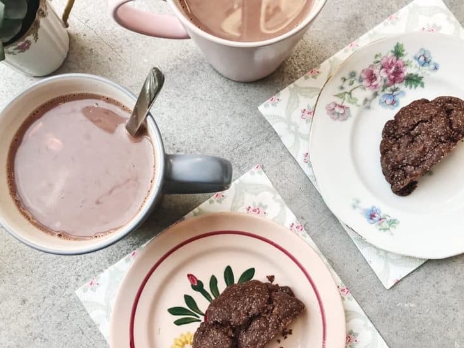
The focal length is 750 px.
farther from camera (the hot chocolate in cup @ x=161, y=172 vs pixel x=422, y=311): pixel x=422, y=311
farther from camera (pixel x=38, y=301 vs the mug handle @ x=196, y=174): pixel x=38, y=301
farther from camera (pixel x=358, y=5 vs the metal spoon @ x=145, y=99): pixel x=358, y=5
